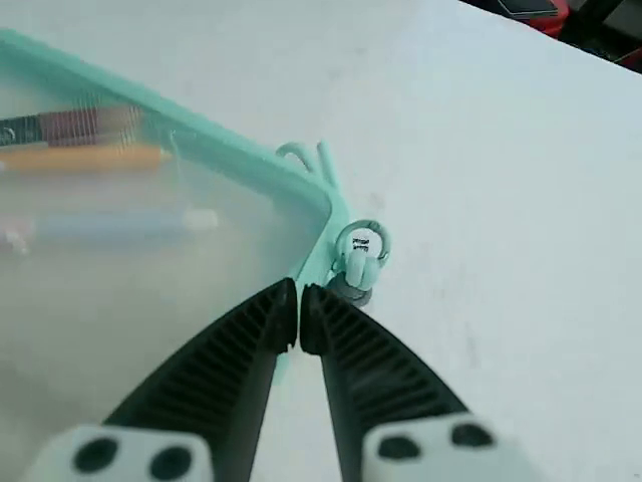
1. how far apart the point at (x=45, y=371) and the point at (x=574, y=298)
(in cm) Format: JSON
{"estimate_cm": 27.6}
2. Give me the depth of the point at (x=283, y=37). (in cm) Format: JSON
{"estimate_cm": 32.0}
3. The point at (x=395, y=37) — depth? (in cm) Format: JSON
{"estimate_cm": 36.4}
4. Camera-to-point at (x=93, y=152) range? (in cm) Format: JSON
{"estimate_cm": 22.7}
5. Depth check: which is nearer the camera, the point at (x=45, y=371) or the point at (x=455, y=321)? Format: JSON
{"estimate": "point at (x=45, y=371)"}
